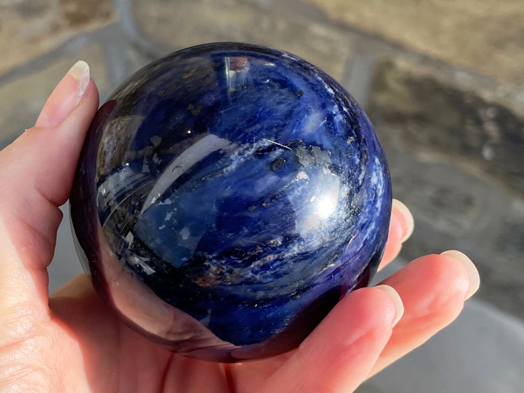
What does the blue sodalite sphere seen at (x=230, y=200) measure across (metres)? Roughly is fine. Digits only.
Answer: 0.07
